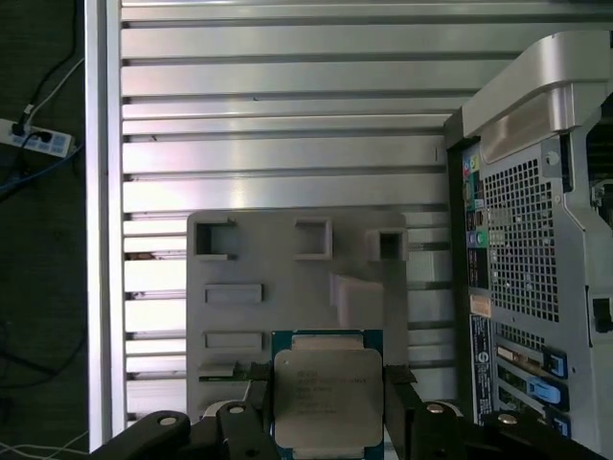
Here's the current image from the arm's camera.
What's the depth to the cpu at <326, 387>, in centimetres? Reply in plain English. The z-distance from the camera to the cpu at <326, 387> is 14.3 cm.
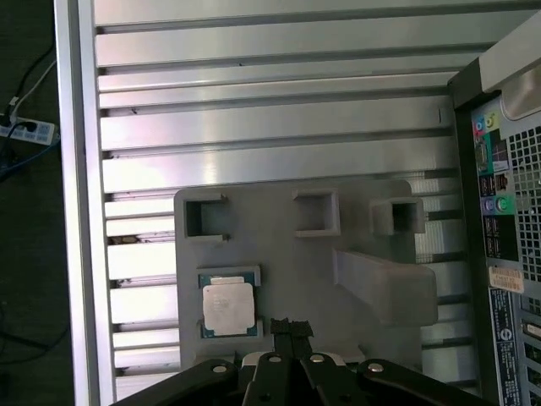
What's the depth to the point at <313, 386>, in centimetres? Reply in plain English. The z-distance from the camera to the point at <313, 386> is 9.9 cm.
